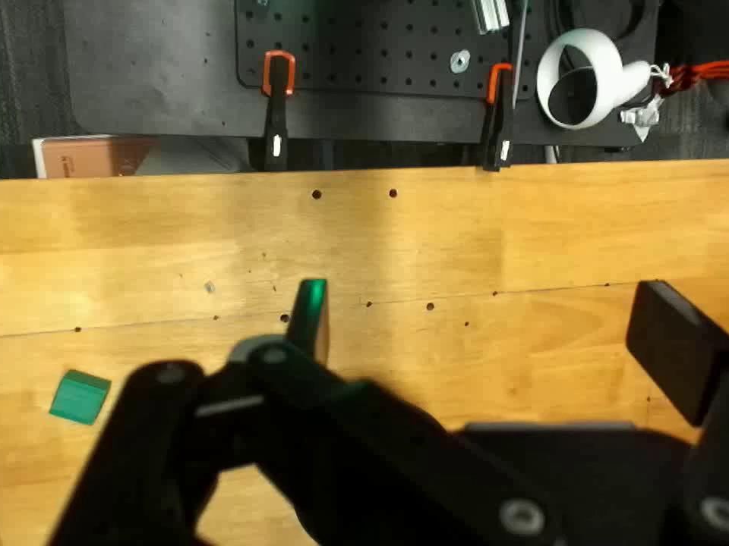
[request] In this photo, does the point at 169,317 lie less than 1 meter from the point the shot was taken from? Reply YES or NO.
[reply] YES
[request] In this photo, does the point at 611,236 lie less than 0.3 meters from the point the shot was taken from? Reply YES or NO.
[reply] NO
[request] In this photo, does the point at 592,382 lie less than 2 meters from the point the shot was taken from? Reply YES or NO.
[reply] YES
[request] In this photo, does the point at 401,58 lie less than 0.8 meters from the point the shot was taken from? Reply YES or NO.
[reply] YES
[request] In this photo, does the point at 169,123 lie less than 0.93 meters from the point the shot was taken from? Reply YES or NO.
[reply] YES
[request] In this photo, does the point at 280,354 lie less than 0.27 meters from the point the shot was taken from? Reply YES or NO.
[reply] YES
